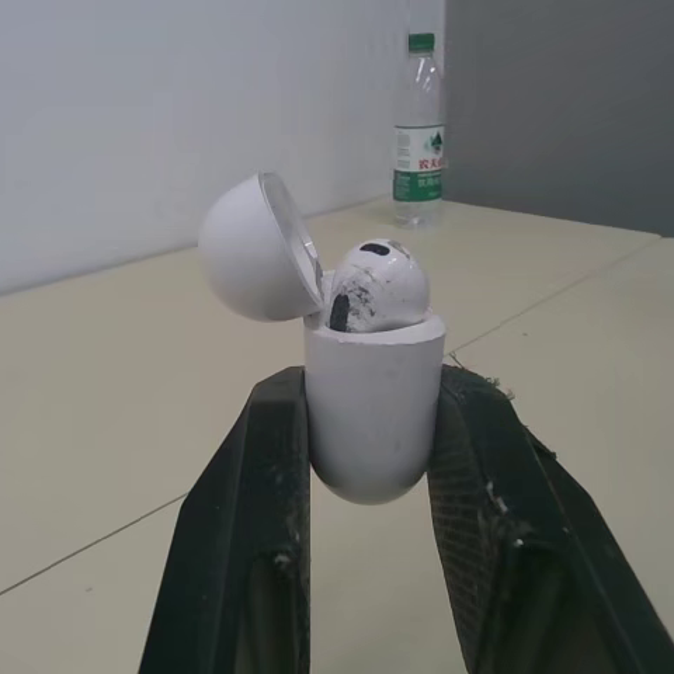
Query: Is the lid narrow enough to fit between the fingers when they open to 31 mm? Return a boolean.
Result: true
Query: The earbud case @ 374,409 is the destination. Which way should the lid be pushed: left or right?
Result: right
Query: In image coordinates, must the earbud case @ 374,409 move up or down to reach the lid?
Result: up
